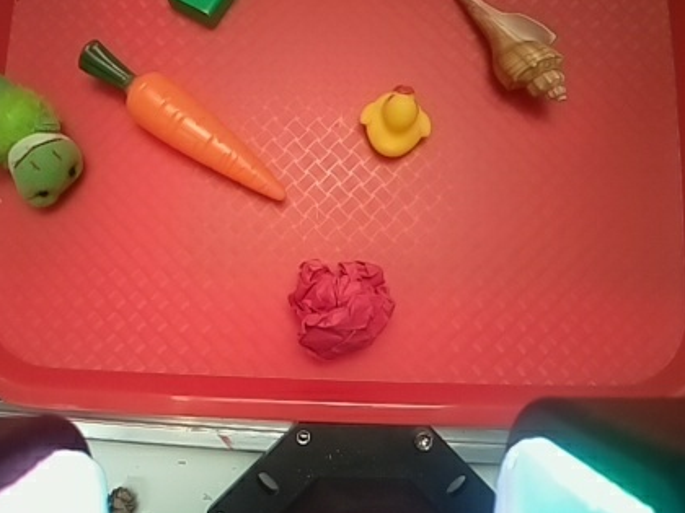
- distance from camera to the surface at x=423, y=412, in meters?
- Looks like 0.273 m.
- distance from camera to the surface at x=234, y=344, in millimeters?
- The depth is 281 mm.
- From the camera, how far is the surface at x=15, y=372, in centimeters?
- Somewhere near 26.6 cm.
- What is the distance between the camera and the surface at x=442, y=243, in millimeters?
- Roughly 292 mm.
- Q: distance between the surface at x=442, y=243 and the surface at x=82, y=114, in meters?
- I'd say 0.212 m.
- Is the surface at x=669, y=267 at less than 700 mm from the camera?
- yes
